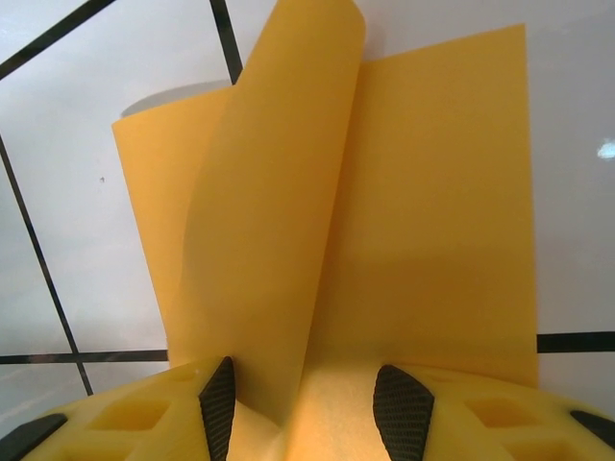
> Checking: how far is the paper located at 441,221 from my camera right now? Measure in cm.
About 6.7 centimeters from the camera.
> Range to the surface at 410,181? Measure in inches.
2.6 inches or so.
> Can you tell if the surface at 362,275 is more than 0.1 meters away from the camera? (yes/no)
no
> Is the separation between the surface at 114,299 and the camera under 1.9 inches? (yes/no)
no
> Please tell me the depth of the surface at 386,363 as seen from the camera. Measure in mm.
I'd say 77 millimeters.
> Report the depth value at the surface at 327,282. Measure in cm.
Maybe 7.9 centimeters.
